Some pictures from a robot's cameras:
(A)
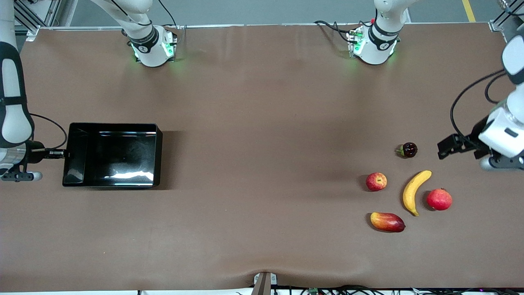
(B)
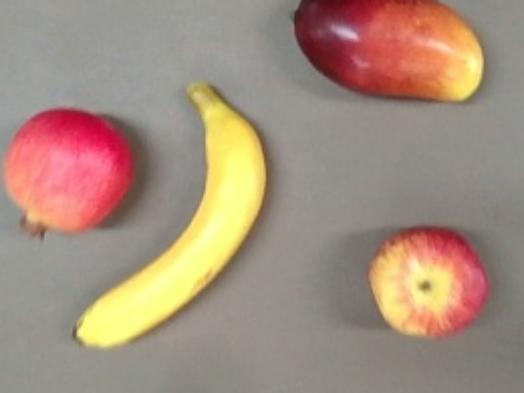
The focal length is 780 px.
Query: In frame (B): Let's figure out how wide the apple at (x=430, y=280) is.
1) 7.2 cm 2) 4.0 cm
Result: 1
